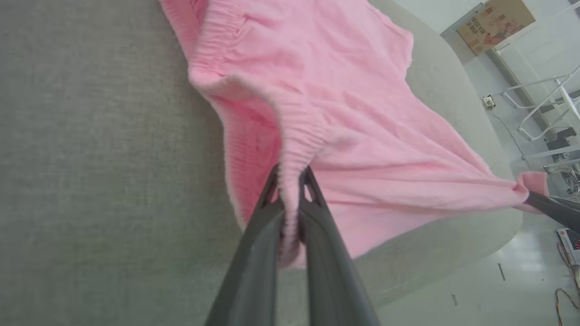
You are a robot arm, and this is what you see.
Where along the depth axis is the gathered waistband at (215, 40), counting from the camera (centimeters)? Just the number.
16.2
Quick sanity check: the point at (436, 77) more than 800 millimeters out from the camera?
No
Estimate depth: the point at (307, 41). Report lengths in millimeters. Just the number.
224
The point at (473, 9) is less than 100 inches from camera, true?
Yes
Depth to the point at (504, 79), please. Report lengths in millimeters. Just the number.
2804
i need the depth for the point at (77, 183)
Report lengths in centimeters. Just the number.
11.0
